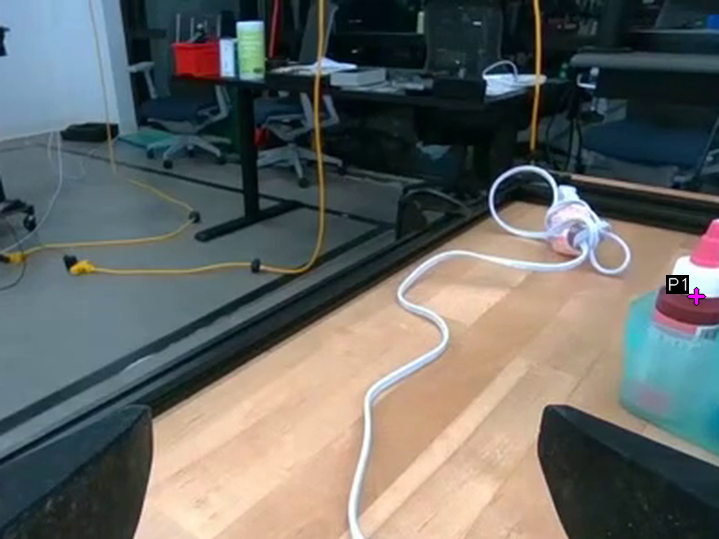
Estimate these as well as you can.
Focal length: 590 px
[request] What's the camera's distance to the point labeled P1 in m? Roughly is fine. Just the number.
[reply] 0.32
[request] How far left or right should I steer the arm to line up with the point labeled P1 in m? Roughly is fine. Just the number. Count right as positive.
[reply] 0.21
